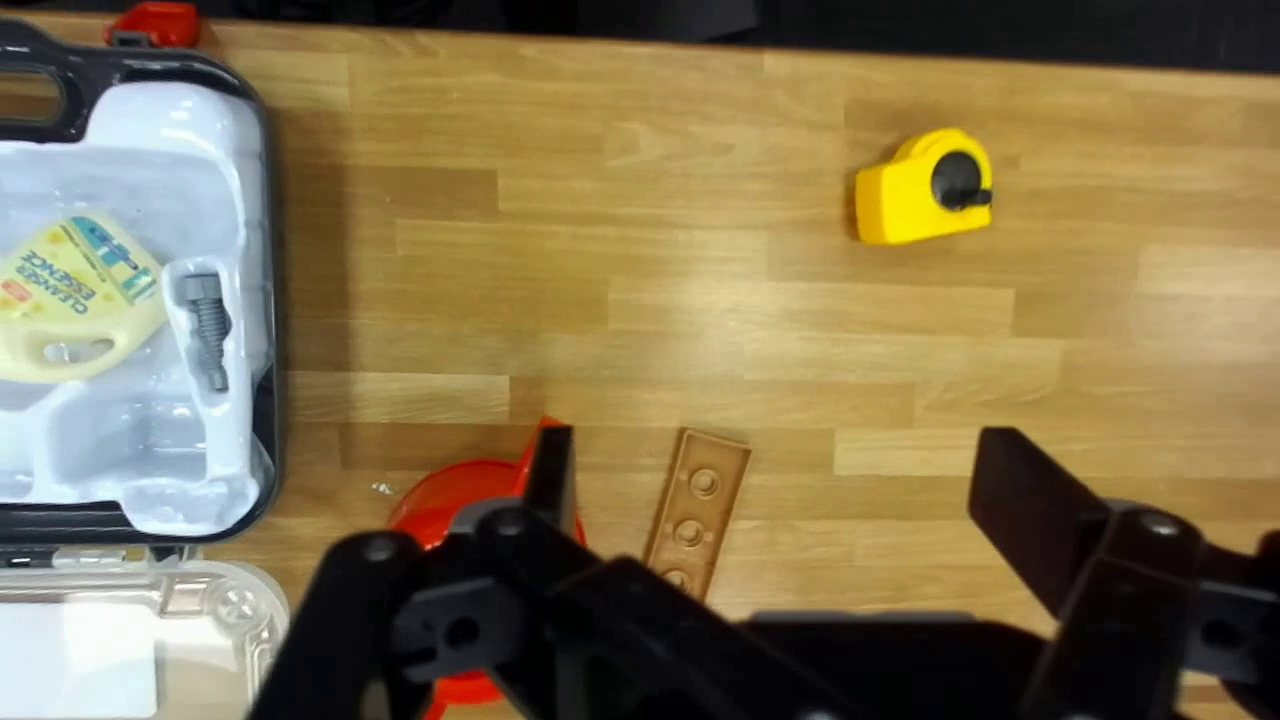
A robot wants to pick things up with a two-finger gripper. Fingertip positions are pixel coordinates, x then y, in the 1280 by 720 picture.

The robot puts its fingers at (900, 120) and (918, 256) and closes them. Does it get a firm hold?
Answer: Yes

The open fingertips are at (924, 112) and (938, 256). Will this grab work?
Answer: Yes

